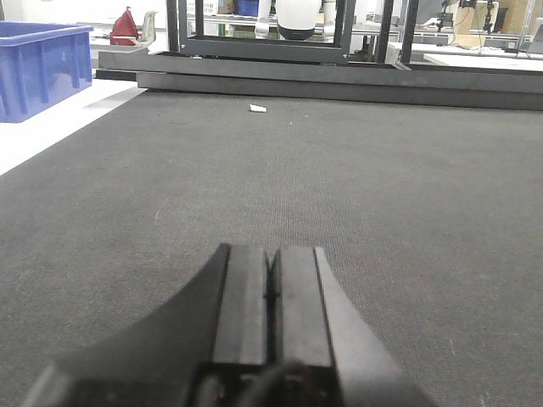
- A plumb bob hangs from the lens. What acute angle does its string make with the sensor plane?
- 26 degrees
